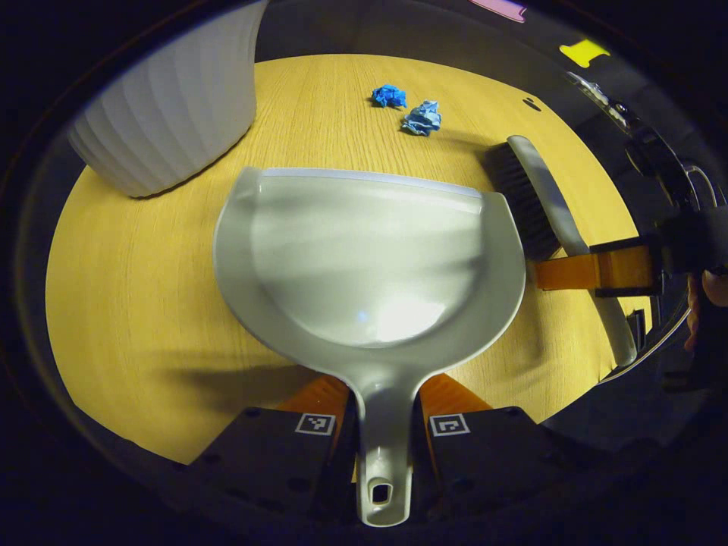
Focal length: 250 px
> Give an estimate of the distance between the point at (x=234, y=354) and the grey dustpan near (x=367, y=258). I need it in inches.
5.1 inches
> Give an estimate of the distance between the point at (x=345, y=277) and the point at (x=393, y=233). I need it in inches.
1.9 inches
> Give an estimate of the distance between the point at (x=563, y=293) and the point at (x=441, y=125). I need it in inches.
10.3 inches
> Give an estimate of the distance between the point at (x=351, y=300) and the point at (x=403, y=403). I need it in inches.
3.1 inches
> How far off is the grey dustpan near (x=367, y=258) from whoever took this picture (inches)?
6.4 inches
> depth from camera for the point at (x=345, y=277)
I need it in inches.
6.2 inches
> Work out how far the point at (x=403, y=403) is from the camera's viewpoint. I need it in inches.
3.8 inches
